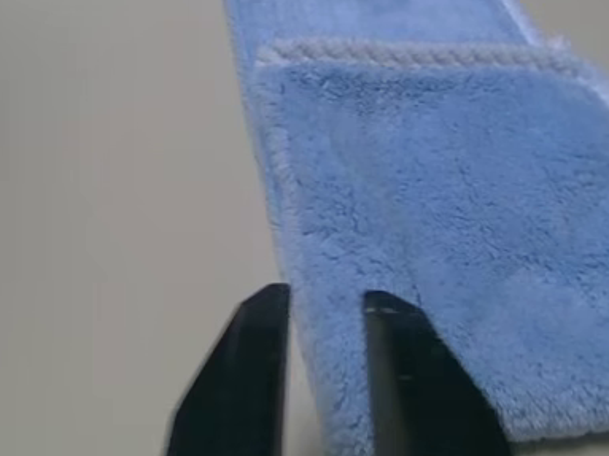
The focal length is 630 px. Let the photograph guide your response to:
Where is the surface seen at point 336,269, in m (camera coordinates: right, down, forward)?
(0.008, 0.010, 0.157)

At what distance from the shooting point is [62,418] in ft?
0.497

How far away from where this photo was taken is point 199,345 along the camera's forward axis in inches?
6.60

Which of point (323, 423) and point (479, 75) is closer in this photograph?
point (323, 423)

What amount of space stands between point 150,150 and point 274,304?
0.115m

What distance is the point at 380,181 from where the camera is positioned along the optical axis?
0.195 metres

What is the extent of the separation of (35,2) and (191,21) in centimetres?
6.8

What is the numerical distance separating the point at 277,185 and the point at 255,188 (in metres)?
0.013

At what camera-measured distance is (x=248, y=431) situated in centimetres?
8.4

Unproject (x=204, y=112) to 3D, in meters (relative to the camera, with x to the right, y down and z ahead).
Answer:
(-0.036, -0.041, 0.225)

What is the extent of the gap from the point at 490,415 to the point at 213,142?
150mm

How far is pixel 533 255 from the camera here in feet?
0.602

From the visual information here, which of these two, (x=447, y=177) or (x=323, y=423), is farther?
(x=447, y=177)

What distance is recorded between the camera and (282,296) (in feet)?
0.383

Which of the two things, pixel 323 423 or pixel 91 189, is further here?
pixel 91 189

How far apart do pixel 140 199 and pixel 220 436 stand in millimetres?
127

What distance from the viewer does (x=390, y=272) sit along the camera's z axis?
6.24 inches

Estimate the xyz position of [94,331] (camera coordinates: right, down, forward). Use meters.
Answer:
(-0.058, 0.029, 0.167)

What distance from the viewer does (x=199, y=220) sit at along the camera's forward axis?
0.194m

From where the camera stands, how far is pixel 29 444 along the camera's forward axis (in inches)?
5.78

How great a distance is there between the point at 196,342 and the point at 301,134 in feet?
0.246
